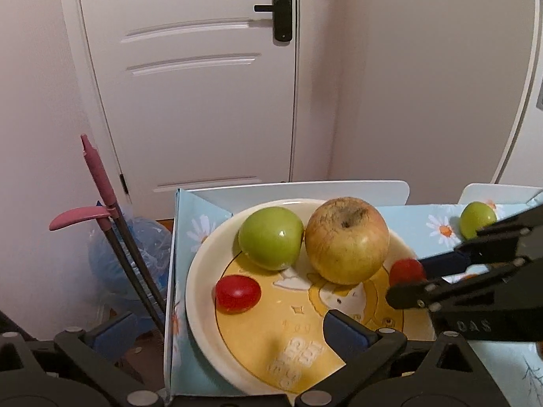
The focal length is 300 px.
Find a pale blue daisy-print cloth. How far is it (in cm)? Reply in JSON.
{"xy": [429, 229], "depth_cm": 29.5}
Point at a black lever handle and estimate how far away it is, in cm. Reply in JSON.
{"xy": [280, 8], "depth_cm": 75.6}
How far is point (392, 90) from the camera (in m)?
0.665
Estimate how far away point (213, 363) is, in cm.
17.4
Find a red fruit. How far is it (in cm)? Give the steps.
Location: (236, 293)
Endpoints: (214, 294), (260, 294)
Size in pixels = 260 - 214 = 46 px
Physical size ≈ 3.6 cm
Distance = focal length * physical size / size in pixels = 300 * 3.6 / 46 = 23.5 cm
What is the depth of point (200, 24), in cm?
80.5
